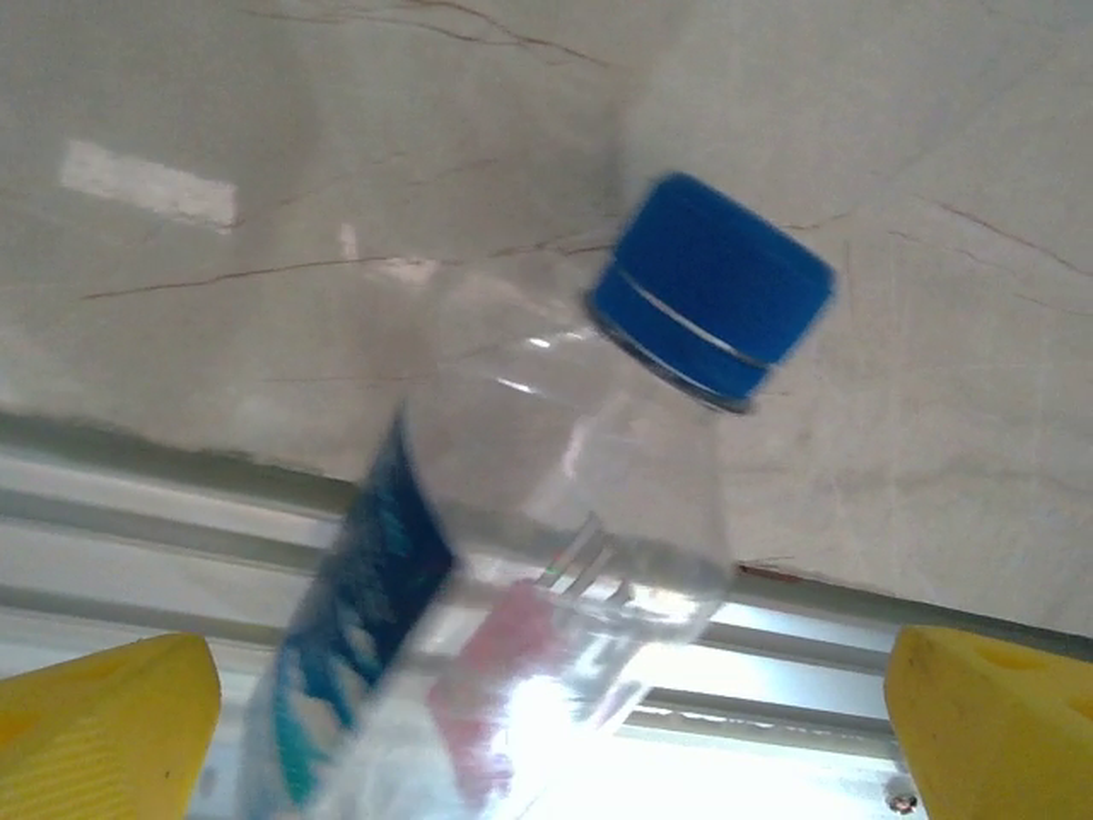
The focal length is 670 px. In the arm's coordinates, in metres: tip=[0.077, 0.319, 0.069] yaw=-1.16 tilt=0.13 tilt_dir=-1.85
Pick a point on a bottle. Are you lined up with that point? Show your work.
Bottle: pixel (543, 487)
Spot straight below the gripper: (521, 457)
Error right in the picture ≈ 0.004 m
Error up in the picture ≈ -0.007 m
Picture right, in the arm's axes = (cos(yaw), sin(yaw)) = (cos(-1.16), sin(-1.16)) = (0.399, -0.917)
Picture up, in the arm's axes = (-sin(yaw), cos(yaw)) = (0.917, 0.399)
Move = error right * picture right + error up * picture up = 0.004 * (0.399, -0.917) + (-0.007) * (0.917, 0.399) = (-0.005, -0.006) m
Target = tip + move = (0.077, 0.319) + (-0.005, -0.006) = (0.072, 0.313) m
Distance to move = sqrt((-0.005)^2 + (-0.006)^2) = 0.008 m
Lined up (within 0.02 m)? 0.008 < 0.02, so yes
